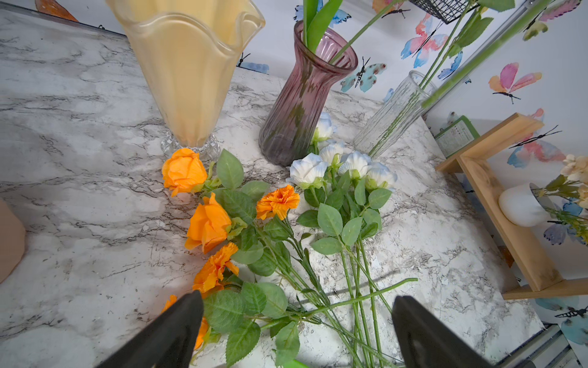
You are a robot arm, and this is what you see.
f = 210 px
Scanning the photo from top to bottom, which of the orange rose at pixel [182, 170] or the creamy yellow vase at pixel [188, 37] would you reach last?

the orange rose

Relative to the orange rose at pixel [182, 170], does the creamy yellow vase at pixel [188, 37] belong to the foreground or the background of the shot?

the foreground

Someone who gets it right says the orange rose at pixel [182, 170] is on which side of the gripper in the camera view, right or left?

left

Suppose the creamy yellow vase at pixel [188, 37] leans over sideways onto the orange marigold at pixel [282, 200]. Which side of the creamy yellow vase at pixel [188, 37] should be propped, right or left, camera's view?

right

If you edit the photo so the orange rose at pixel [182, 170] and the orange marigold trade places, would the orange rose at pixel [182, 170] then be on the left or right of the orange marigold?

right

Starting at the camera, which would the arm touch after the shorter straight move, the creamy yellow vase at pixel [188, 37] or the orange marigold?

the creamy yellow vase

